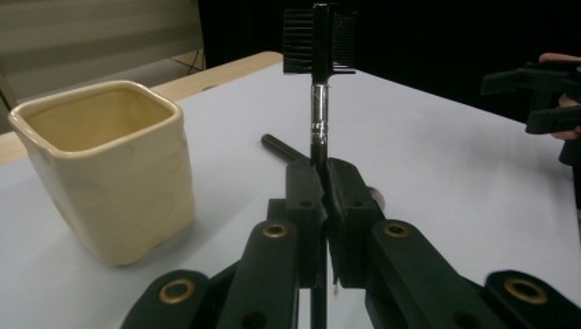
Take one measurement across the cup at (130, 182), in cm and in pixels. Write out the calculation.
Real size ≈ 12.6 cm
Edges: (82, 88), (161, 242)
Apparent size = √((161 - 82)² + (242 - 88)²) = 173 px
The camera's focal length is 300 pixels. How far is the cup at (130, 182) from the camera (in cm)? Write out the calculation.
Distance from the camera = focal length · real size / apparent size = 300 · 12.6 / 173 = 21.8 cm
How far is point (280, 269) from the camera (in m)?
0.059
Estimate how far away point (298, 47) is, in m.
0.096
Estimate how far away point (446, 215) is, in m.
0.306
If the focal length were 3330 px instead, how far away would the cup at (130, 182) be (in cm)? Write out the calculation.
Distance from the camera = focal length · real size / apparent size = 3330 · 12.6 / 173 = 242.5 cm
